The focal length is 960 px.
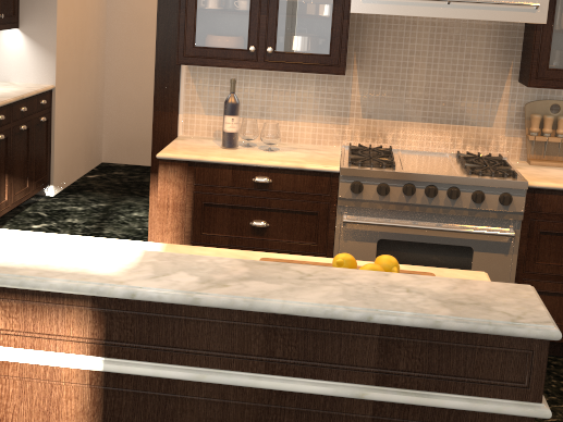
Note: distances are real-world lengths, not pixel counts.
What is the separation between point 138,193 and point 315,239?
11.1 feet

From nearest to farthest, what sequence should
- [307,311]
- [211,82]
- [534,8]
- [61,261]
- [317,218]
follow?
[307,311], [61,261], [534,8], [317,218], [211,82]

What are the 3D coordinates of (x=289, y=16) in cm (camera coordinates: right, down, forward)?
(4, -102, 501)

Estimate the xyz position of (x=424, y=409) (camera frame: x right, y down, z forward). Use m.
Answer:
(0.32, 0.45, 2.23)

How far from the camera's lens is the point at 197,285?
2.25m

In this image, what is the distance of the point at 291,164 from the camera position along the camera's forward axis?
4.86 metres

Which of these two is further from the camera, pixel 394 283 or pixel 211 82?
pixel 211 82

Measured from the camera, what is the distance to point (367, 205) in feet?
15.9

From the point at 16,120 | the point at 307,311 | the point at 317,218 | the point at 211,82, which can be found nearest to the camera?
the point at 307,311

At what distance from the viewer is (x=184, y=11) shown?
504cm

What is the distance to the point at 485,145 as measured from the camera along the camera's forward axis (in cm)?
538

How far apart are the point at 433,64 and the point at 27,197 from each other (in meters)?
3.39

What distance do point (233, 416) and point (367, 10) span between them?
113 inches

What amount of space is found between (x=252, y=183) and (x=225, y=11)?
0.93m

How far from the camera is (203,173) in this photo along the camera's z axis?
16.1 feet

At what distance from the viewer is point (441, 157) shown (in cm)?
532

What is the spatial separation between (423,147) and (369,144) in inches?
11.6

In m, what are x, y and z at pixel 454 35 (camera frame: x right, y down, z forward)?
(0.94, -0.96, 5.26)

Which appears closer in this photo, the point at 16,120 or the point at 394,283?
the point at 394,283

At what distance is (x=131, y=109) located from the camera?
9.09 m

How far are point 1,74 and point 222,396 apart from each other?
5.86 meters

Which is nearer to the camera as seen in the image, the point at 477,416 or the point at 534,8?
the point at 477,416

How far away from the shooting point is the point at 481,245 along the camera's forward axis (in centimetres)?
488
